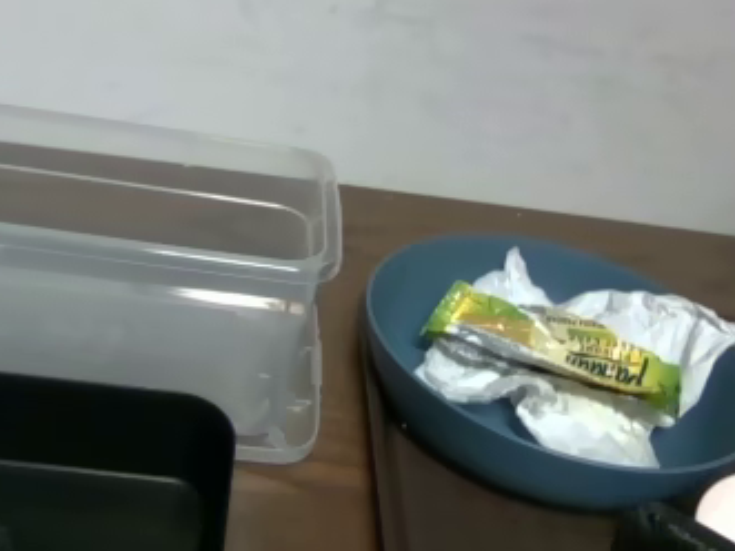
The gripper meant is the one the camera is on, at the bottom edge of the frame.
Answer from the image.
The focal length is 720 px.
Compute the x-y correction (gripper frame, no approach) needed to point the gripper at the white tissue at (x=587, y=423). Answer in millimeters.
Right by 139 millimeters, down by 146 millimeters

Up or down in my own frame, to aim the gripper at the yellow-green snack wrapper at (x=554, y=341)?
Down

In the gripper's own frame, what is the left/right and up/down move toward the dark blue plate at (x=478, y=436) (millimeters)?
Right by 73 millimeters, down by 123 millimeters

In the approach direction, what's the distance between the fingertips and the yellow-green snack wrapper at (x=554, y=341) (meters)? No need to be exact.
Approx. 0.28 meters

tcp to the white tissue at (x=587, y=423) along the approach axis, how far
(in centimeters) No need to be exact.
Approx. 22 centimeters

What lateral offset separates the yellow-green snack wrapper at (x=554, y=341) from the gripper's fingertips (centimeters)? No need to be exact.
Right by 13 centimeters

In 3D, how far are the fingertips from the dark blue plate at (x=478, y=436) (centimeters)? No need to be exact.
Approx. 23 centimeters

